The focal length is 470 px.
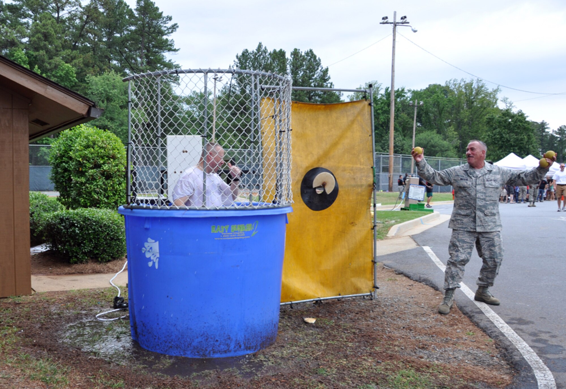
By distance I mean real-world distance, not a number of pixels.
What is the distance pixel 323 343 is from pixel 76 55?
47.8 metres

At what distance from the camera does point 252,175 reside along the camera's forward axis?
13.2 feet

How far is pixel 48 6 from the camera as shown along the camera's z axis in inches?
1876

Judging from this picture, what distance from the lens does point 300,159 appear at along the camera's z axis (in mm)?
5371

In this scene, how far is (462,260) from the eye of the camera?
5.51 m

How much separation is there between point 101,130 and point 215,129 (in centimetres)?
644

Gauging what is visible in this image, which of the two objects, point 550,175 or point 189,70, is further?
point 550,175

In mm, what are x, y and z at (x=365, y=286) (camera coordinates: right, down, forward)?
(1016, 1125, 5770)

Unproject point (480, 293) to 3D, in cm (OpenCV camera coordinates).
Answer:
(246, 124, 588)

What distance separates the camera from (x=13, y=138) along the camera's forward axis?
19.0 ft

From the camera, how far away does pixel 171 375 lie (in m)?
3.60

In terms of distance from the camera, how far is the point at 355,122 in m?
5.66

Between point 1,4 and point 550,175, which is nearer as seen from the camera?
point 550,175

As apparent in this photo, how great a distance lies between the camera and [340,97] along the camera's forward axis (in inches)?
2160

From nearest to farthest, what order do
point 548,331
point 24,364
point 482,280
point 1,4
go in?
point 24,364, point 548,331, point 482,280, point 1,4

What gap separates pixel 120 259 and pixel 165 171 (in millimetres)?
4572

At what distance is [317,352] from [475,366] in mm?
1325

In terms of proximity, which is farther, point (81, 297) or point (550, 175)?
point (550, 175)

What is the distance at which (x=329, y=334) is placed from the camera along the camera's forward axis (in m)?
4.64

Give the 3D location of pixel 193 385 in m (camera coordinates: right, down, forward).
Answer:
(-0.65, 1.39, 3.43)

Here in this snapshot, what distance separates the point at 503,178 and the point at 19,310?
5789 millimetres

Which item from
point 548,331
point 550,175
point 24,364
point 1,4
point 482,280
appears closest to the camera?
point 24,364

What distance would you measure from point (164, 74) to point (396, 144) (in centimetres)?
6506
